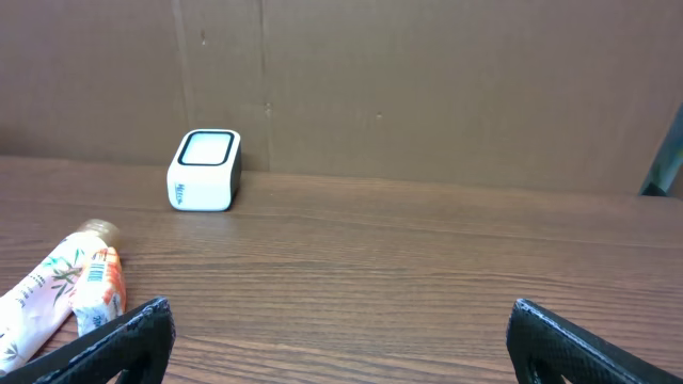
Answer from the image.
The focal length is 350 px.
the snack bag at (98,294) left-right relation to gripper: left
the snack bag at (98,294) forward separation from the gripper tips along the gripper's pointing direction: 14.7 centimeters
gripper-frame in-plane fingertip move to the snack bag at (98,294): left by 19.7 centimeters / down by 12.3 centimeters
